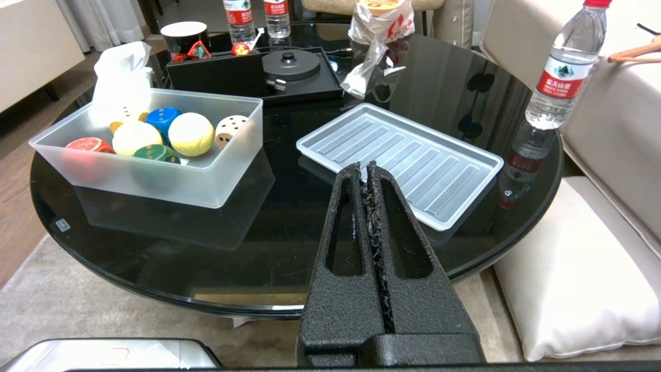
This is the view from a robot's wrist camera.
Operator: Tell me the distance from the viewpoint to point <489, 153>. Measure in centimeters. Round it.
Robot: Around 56 centimeters
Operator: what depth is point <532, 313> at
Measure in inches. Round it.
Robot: Around 27 inches
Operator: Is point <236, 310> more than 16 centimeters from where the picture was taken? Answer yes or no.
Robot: Yes
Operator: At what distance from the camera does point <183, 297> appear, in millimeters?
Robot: Around 371 millimeters
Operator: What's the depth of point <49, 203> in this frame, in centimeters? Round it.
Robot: Around 47 centimeters
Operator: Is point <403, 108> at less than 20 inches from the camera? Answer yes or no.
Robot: No
